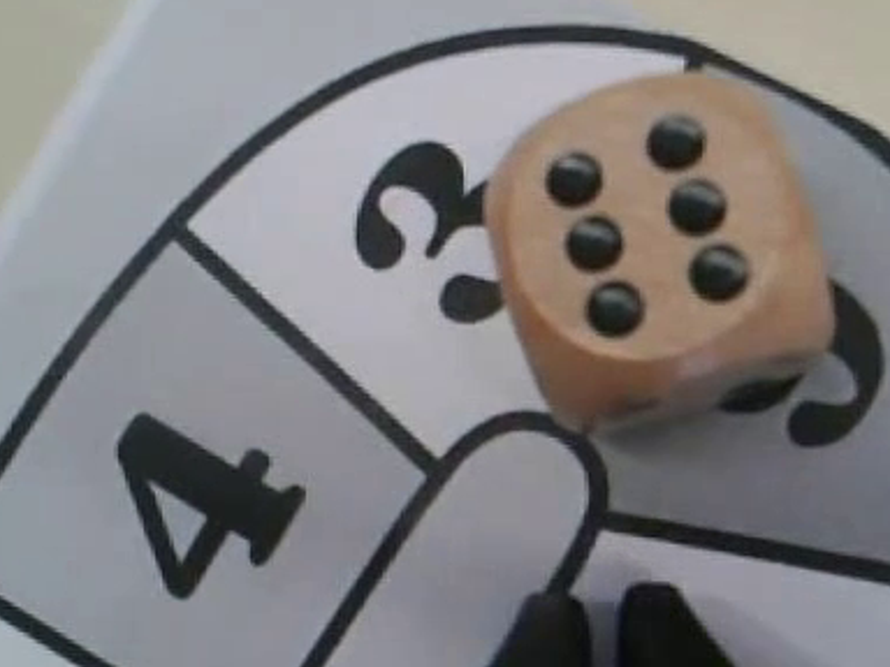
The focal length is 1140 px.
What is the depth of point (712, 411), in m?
0.13
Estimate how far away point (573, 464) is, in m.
0.13
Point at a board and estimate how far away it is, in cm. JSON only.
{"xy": [212, 499], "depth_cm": 14.0}
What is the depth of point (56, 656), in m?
0.14
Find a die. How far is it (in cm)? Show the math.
Pixel: (647, 211)
Endpoints: (504, 297), (805, 197)
Size in pixels = √((805 - 504)² + (297 - 197)²) = 317 px
Real size ≈ 2.9 cm
Depth = focal length · real size / size in pixels = 1140 · 2.9 / 317 = 10.4 cm
